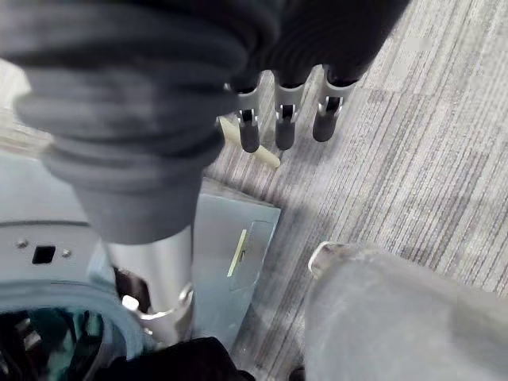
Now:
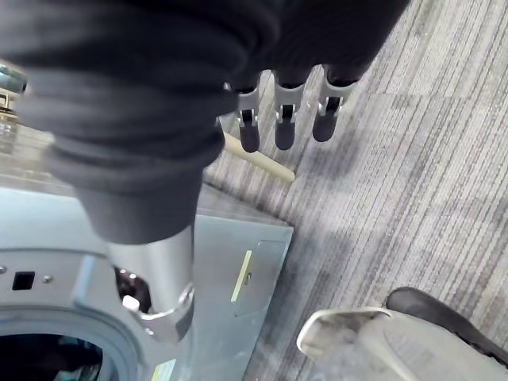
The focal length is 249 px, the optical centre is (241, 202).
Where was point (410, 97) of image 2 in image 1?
[384, 92]
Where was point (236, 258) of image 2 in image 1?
[233, 236]
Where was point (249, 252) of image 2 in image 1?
[244, 230]
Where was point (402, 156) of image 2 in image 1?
[377, 144]
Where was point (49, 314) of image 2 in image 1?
[68, 288]
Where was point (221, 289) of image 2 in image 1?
[220, 265]
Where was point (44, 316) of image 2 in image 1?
[63, 290]
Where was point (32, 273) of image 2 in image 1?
[53, 247]
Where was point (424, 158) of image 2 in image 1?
[395, 146]
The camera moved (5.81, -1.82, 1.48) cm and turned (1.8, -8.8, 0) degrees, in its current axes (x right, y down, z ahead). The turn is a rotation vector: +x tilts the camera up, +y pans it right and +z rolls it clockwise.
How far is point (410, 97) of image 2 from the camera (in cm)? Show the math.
Same point in image 1: (384, 92)
Lens distortion: small
Without the rotation = (384, 92) rotated by (-1.8, 8.8, 0) degrees = (438, 90)
Parallax in x = 438 - 410 = 28 px
Pixels from centre = 438 - 241 = 197 px
Depth = (focal length · move right - pixels from centre · move ahead) / parallax = (249 · 5.81 - 197 · 1.48) / 28 = (1446.69 - 291.56) / 28 = 1155.13 / 28 = 41.3 cm
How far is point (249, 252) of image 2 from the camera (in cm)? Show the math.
Same point in image 1: (244, 230)
Lens distortion: small
Without the rotation = (244, 230) rotated by (-1.8, 8.8, 0) degrees = (283, 238)
Parallax in x = 283 - 249 = 34 px
Pixels from centre = 283 - 241 = 42 px
Depth = (focal length · move right - pixels from centre · move ahead) / parallax = (249 · 5.81 - 42 · 1.48) / 34 = (1446.69 - 62.16) / 34 = 1384.53 / 34 = 40.7 cm
